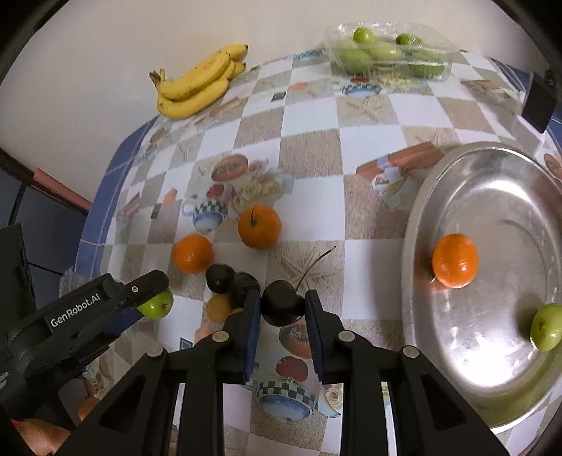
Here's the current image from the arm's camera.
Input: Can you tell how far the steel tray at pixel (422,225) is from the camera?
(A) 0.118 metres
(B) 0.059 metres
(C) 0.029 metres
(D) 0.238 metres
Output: (A)
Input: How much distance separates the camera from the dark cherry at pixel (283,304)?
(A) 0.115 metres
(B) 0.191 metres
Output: (A)
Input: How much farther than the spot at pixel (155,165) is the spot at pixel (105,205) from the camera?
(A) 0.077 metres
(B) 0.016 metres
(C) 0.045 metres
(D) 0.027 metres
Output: (A)
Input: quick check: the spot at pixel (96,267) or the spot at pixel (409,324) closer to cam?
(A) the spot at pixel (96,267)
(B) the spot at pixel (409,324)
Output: (B)
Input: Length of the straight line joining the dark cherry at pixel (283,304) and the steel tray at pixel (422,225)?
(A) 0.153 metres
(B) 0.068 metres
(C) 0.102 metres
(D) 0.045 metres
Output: (C)
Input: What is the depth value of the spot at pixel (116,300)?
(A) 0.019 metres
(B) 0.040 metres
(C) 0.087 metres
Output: (C)
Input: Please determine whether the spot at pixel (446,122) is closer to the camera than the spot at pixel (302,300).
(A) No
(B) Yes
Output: (A)
